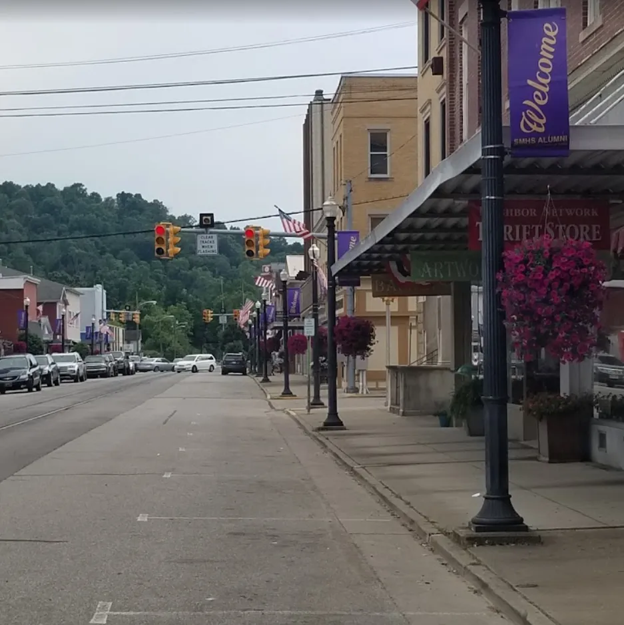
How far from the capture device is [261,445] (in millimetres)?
20562

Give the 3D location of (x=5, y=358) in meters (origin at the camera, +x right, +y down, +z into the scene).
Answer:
(-13.75, 2.06, 47.78)

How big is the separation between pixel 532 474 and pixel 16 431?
41.2 ft

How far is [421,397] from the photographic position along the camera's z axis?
85.7ft

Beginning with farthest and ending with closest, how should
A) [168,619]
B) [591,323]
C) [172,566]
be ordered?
[591,323] → [172,566] → [168,619]

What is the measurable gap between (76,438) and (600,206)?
11.8 metres

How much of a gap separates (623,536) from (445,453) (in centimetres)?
760

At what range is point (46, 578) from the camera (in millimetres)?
8367

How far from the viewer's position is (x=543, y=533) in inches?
396

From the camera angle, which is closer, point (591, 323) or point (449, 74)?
point (591, 323)

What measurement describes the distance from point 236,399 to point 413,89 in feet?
49.3

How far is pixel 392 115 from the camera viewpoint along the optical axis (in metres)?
45.7

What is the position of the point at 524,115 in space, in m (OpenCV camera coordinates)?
(1.96, -1.82, 9.81)

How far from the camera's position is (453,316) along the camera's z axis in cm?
2386

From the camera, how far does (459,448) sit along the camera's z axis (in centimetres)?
1809

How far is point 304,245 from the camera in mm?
71250

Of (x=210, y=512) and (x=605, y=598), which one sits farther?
(x=210, y=512)

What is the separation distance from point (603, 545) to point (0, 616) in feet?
17.2

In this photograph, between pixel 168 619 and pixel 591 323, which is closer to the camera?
pixel 168 619

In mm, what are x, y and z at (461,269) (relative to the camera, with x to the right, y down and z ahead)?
(2737, -779, 19453)

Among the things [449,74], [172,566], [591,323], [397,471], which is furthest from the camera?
[449,74]

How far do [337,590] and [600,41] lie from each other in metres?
11.1

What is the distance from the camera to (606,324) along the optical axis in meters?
14.9
